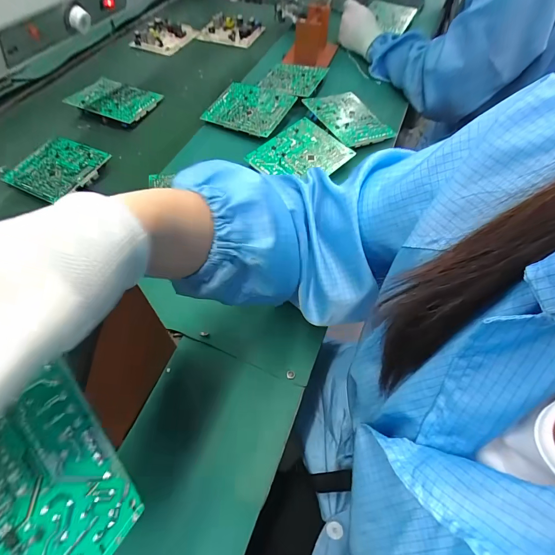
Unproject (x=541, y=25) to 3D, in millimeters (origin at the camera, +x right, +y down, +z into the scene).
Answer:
(417, -398, 535)

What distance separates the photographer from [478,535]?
159 mm

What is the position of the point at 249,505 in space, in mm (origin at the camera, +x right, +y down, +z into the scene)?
(-27, 214, 319)

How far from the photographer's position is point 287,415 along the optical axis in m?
0.35

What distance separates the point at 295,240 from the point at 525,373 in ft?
0.58

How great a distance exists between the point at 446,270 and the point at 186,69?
870 millimetres

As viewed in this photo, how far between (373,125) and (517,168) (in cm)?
46.3

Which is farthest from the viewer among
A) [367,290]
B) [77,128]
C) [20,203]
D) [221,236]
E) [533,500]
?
[77,128]

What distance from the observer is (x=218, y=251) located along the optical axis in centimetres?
23.7

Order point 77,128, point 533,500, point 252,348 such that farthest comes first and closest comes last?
point 77,128 > point 252,348 > point 533,500

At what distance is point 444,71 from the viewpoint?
0.59m

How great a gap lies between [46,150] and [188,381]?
49.1cm

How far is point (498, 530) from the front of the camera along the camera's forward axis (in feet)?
0.51

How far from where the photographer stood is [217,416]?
1.152 ft

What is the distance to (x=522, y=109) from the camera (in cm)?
19.4

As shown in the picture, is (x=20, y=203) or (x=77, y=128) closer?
(x=20, y=203)

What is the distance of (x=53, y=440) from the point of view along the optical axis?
161 millimetres

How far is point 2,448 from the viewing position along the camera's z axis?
0.463ft

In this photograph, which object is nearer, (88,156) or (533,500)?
(533,500)

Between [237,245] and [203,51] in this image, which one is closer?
[237,245]

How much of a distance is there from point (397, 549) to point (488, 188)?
0.24 meters

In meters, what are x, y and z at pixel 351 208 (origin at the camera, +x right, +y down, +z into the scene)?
(0.062, -0.057, 0.281)

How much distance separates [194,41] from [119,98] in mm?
275
